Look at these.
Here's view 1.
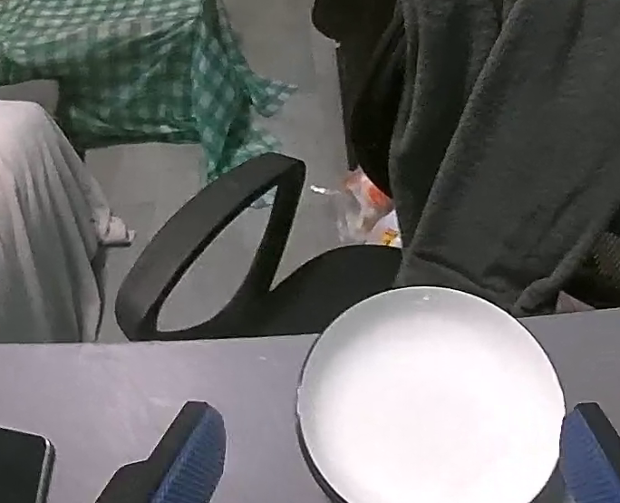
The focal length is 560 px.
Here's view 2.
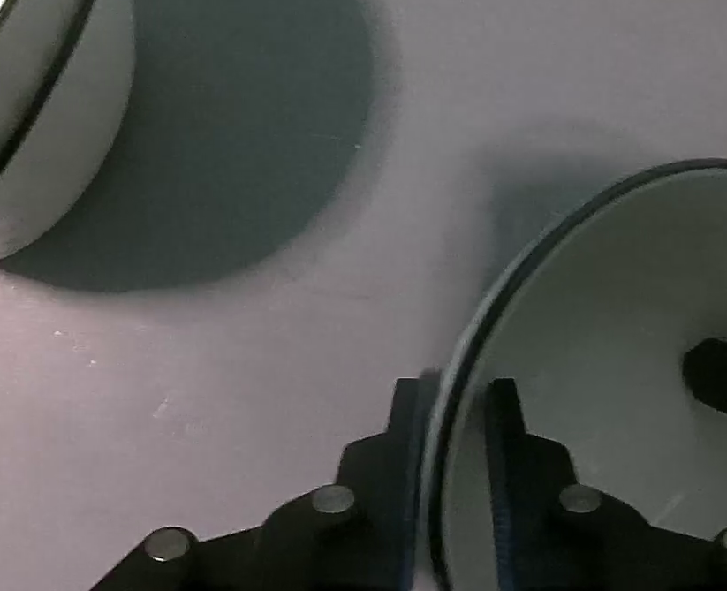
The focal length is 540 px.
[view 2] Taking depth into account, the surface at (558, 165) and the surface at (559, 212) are 13 millimetres apart.
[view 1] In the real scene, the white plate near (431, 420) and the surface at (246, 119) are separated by 1328 millimetres, point to point.
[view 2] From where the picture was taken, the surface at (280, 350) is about 130 millimetres away.
